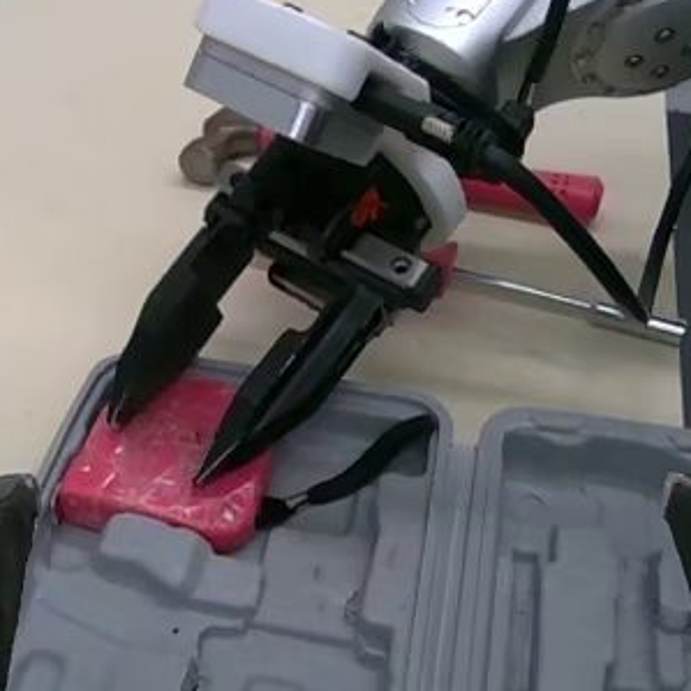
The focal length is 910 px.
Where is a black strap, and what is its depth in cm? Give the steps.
Location: (403, 435)
Edges: (258, 524), (435, 424)
Size in pixels = sqrt((435 - 258)^2 + (524 - 424)^2) = 203 px
True size: about 6.3 cm
Distance = focal length * true size / size in pixels = 910 * 6.3 / 203 = 28.2 cm
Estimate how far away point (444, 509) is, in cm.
26.0
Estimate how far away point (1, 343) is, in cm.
34.3
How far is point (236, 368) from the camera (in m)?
0.301
